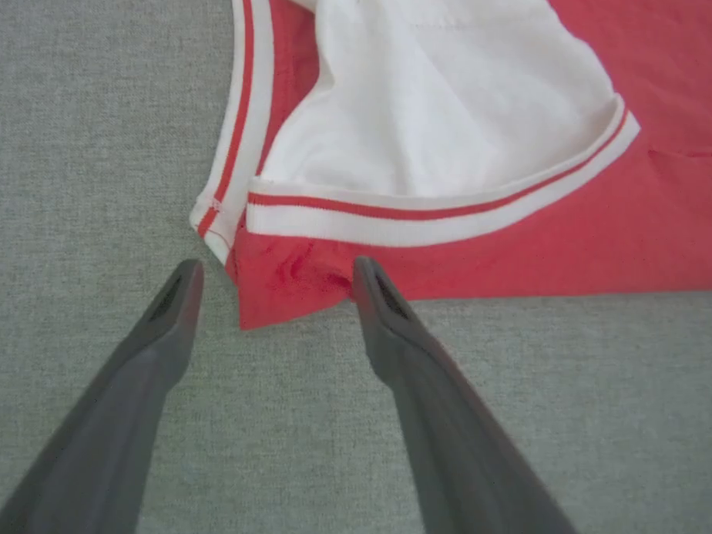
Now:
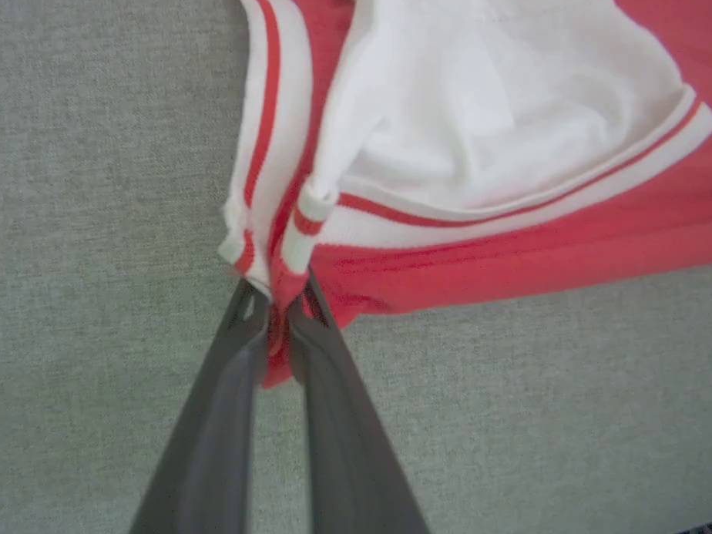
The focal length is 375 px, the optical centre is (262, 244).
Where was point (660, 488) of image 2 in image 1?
out of view
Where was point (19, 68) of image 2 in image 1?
[64, 174]
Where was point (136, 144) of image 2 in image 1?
[167, 252]
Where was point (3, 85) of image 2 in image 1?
[47, 188]
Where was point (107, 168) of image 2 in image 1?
[138, 273]
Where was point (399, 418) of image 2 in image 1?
out of view
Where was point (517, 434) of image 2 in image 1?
out of view
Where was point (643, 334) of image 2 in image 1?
[664, 466]
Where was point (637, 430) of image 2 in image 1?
out of view
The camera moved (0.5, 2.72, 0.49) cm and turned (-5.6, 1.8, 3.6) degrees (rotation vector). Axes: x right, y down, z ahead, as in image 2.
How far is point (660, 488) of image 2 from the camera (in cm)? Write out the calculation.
Match in image 1: out of view, so can't triangulate
Estimated depth: about 14.7 cm
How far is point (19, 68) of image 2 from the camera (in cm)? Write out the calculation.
Match in image 1: (64, 174)
Lens distortion: small
Without the rotation = (64, 174) rotated by (5.6, -1.8, -3.6) degrees = (39, 147)
Parallax in y = 147 - 68 = 79 px
Pixels from centre = 147 - 244 = -97 px
Depth = (focal length * move down - pixels from centre * move ahead) / parallax = (375 * 2.72 - (-97) * 0.49) / 79 = (1020 - (-47.53)) / 79 = 1067.53 / 79 = 13.5 cm
